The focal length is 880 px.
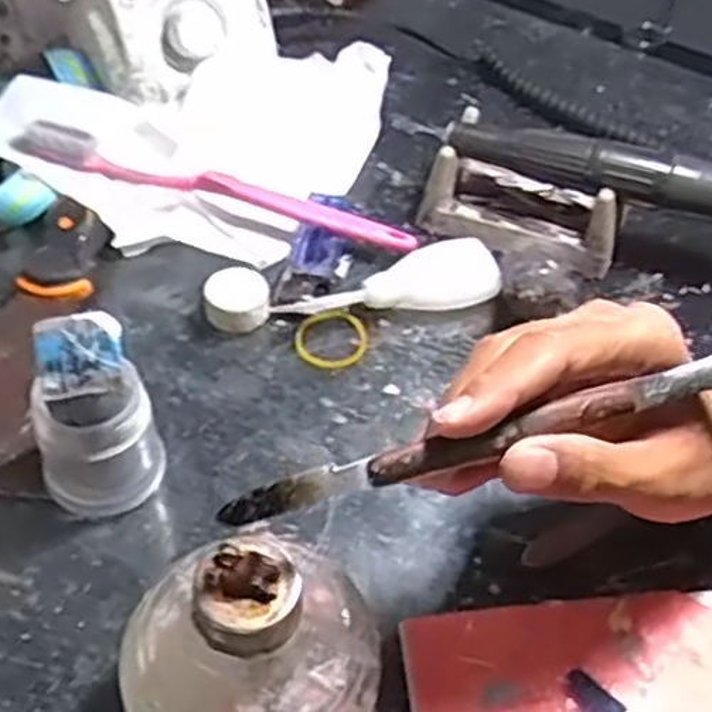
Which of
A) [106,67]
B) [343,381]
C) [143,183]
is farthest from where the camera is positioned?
[106,67]

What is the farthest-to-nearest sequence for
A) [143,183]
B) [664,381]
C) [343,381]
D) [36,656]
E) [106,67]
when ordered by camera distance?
[106,67]
[143,183]
[343,381]
[36,656]
[664,381]

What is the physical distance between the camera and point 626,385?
10.25 inches

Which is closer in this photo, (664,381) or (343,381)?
(664,381)

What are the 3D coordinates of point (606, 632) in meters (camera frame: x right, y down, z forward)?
(0.087, 0.096, 0.305)

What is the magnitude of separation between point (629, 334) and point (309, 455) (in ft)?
0.489

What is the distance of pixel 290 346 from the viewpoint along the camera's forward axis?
0.396 metres

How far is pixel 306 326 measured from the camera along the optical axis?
406mm

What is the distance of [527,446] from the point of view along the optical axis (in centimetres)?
24.4

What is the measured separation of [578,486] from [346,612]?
7.9 centimetres

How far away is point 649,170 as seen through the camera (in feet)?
1.341

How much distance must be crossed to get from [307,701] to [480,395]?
0.322 feet

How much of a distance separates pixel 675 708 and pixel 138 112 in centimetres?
37.5

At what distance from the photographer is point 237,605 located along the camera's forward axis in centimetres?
23.3

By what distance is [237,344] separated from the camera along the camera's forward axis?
398 mm

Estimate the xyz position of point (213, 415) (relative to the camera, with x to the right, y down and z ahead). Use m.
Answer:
(-0.060, 0.025, 0.371)

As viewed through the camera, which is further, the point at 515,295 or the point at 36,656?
the point at 515,295

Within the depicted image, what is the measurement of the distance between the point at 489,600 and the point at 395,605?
0.110 feet

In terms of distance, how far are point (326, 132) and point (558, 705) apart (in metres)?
0.331

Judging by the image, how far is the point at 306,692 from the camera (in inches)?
9.71

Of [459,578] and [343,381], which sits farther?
[343,381]

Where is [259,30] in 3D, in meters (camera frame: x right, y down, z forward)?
(-0.054, -0.184, 0.498)

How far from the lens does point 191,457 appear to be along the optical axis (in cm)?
35.8
